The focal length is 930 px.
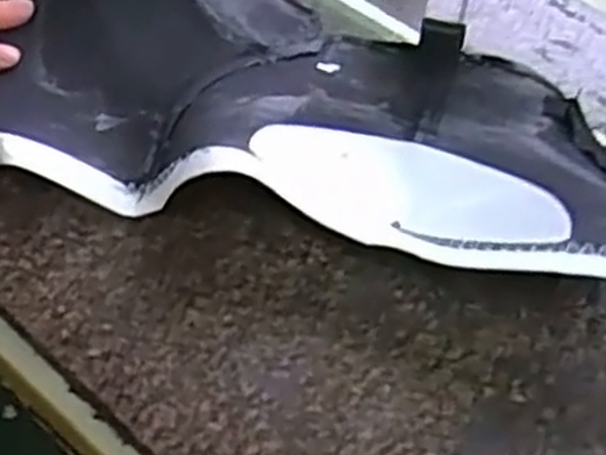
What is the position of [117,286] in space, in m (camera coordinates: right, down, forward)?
(-0.082, 0.026, 0.406)

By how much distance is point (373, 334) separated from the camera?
1.334 feet

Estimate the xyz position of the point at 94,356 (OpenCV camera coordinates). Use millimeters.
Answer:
(-88, 54, 387)

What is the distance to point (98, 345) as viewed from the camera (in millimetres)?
390

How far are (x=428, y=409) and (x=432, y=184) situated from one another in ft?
0.343

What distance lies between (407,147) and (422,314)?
0.086 m

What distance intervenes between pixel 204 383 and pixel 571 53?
27.5cm

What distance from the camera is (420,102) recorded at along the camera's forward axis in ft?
1.528

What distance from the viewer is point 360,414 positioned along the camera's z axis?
387 millimetres

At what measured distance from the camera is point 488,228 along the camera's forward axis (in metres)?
0.408

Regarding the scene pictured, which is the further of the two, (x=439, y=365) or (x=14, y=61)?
(x=14, y=61)

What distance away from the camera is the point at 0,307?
0.397 m

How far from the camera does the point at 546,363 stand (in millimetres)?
409

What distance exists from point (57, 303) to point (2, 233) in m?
0.045

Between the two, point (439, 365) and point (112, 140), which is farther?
point (112, 140)

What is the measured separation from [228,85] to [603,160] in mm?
180

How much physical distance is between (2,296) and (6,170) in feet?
0.217

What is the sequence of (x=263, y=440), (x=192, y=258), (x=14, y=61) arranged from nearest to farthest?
1. (x=263, y=440)
2. (x=192, y=258)
3. (x=14, y=61)

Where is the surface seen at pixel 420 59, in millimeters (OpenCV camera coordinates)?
(58, -85, 472)

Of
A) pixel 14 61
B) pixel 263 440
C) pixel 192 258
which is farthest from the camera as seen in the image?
pixel 14 61

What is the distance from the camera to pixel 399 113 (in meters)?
0.464

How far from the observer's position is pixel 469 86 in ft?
1.520

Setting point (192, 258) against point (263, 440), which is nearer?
point (263, 440)
